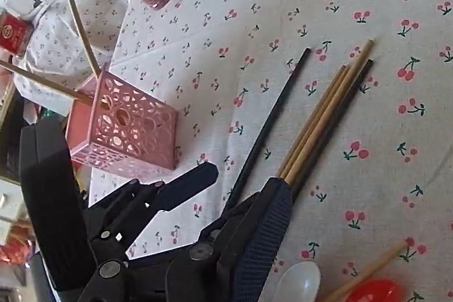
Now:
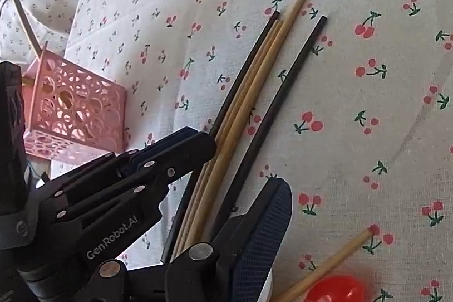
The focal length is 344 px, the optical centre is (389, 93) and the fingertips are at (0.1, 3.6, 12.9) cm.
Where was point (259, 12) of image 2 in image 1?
[310, 51]
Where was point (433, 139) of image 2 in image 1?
out of view
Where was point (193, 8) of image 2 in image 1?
[246, 42]
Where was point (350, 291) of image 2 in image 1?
[386, 293]
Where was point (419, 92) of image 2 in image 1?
[451, 128]
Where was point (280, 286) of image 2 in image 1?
[325, 289]
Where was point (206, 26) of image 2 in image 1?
[259, 60]
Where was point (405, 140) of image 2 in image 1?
[439, 168]
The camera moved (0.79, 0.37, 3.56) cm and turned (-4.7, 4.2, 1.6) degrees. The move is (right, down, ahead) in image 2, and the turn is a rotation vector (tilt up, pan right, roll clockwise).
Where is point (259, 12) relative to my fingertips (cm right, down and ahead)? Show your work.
Same point in image 1: (310, 51)
Lens distortion: too large to triangulate
Estimated depth ≈ 22.6 cm
Right of the camera ≈ -9.2 cm
Down from the camera ≈ -5.7 cm
From the fingertips = (right, down, depth) - fingertips = (-9.2, -5.7, 22.6) - (0.1, 3.6, 12.9) = (-9.3, -9.3, 9.7) cm
Between the fingers? no
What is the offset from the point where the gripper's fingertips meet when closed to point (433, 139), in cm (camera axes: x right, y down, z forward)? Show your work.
Same point in image 1: out of view, so can't triangulate
Estimated depth ≈ 16.7 cm
Right of the camera = (x - centre x) × depth / focal length = (433 - 389) × 16.7 / 344 = 2.1 cm
Down from the camera = (y - centre y) × depth / focal length = (139 - 93) × 16.7 / 344 = 2.2 cm
From the fingertips = (right, down, depth) - fingertips = (2.1, 2.2, 16.7) - (0.1, 3.6, 12.9) = (2.0, -1.4, 3.8) cm
Between the fingers? no
